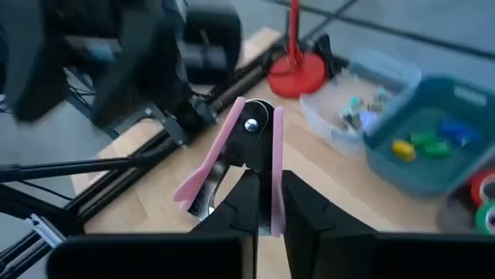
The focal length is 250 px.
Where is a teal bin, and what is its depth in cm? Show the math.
Location: (445, 98)
Edges: (401, 99), (474, 172)
Size in the image = √((474 - 401)² + (172 - 99)²) = 103 px
True size ≈ 17.2 cm
Distance = focal length × true size / size in the image = 250 × 17.2 / 103 = 41.7 cm
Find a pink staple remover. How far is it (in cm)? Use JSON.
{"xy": [248, 143], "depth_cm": 11.4}
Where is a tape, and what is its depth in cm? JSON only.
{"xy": [482, 194], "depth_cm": 35.7}
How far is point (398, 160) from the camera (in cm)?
44.9
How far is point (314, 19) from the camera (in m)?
2.19
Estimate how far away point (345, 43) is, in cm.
189.5
